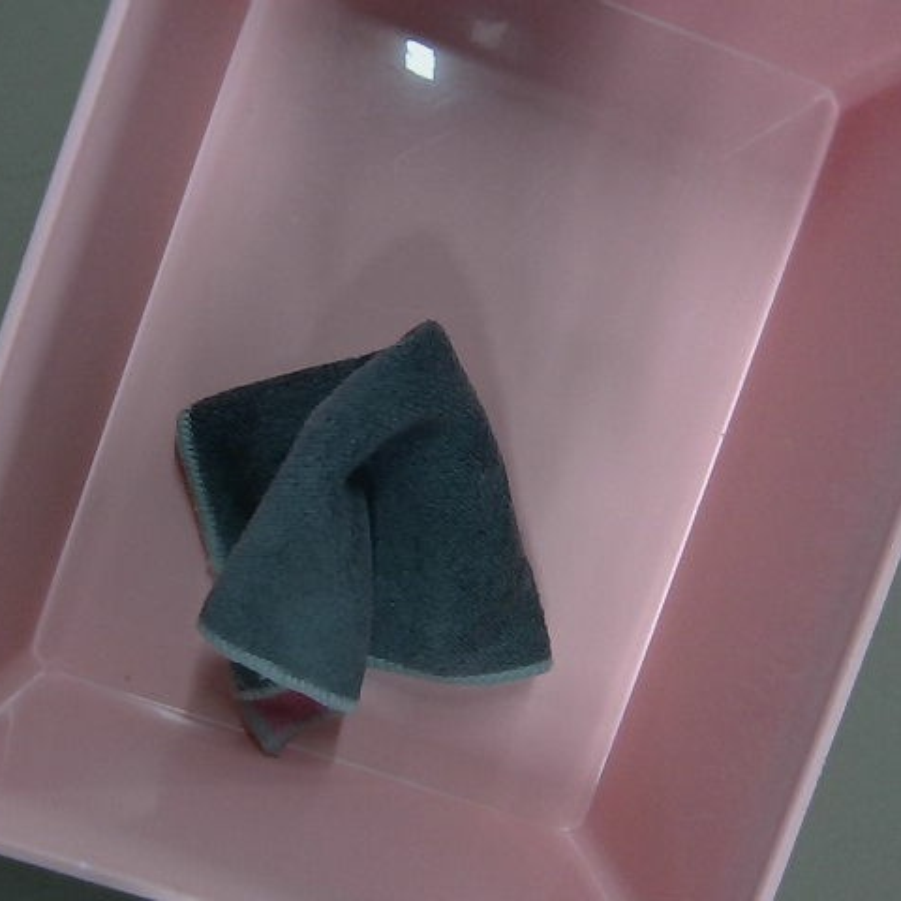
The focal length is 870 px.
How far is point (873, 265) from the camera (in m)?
0.283
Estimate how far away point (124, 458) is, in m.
0.323
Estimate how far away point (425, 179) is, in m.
0.323
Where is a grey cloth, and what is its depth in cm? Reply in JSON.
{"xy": [365, 547], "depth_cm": 28.3}
